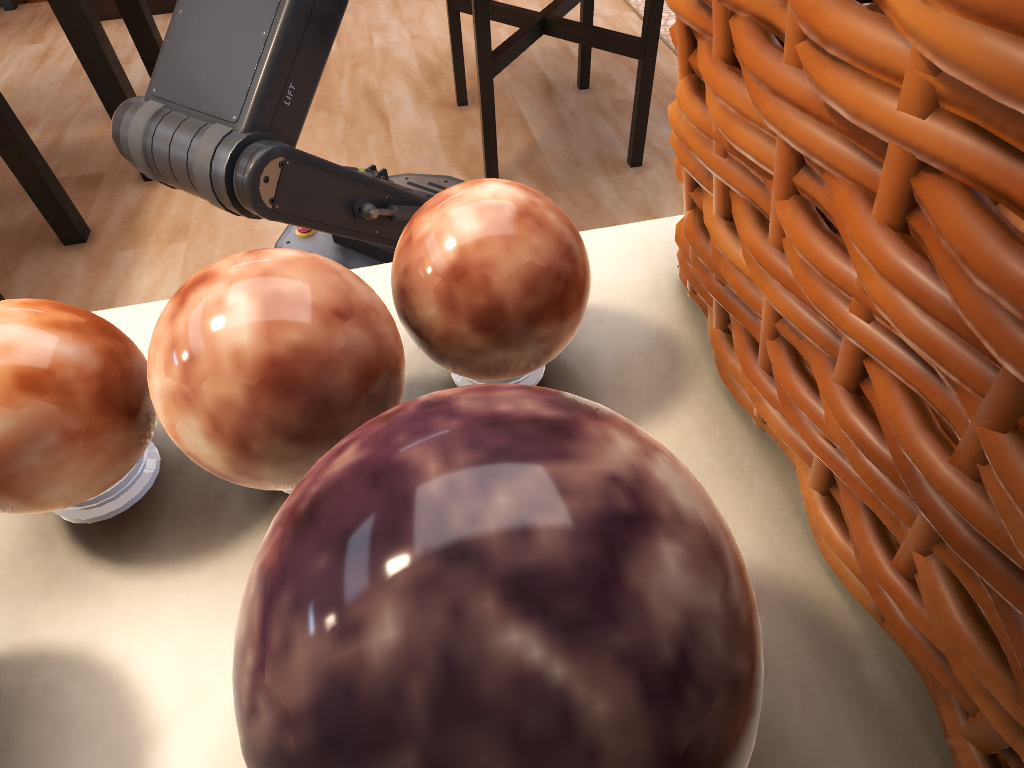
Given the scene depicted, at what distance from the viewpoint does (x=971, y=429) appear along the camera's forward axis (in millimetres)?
111

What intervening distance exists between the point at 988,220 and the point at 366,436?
0.10 m

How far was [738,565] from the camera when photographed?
104 mm

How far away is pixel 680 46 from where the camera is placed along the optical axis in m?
0.20

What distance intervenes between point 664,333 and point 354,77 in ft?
8.25

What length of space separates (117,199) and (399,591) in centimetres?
223.7

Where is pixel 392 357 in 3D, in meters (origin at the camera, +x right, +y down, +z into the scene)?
(-0.034, -0.008, 0.179)

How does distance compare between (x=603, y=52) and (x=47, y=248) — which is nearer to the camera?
(x=47, y=248)

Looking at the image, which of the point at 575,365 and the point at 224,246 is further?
the point at 224,246

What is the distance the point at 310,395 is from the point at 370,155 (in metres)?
2.03

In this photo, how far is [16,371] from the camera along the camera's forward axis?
0.16 meters

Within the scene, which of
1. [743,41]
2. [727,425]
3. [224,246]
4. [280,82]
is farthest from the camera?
[224,246]

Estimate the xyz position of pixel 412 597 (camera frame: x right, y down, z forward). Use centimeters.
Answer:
(-1.3, 2.8, 8.2)

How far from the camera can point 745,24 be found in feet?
0.49

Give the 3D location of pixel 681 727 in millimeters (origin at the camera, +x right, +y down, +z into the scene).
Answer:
(23, 46, 83)

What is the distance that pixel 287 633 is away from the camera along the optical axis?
0.291 ft

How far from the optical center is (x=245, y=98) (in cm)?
79.1

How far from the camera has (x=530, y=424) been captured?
0.10 meters

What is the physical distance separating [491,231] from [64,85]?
3.05m

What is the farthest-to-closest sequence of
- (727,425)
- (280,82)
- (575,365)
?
(280,82) → (575,365) → (727,425)

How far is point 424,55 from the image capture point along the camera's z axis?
2.50m

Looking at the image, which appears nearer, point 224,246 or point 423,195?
point 423,195

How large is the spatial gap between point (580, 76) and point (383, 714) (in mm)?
2436
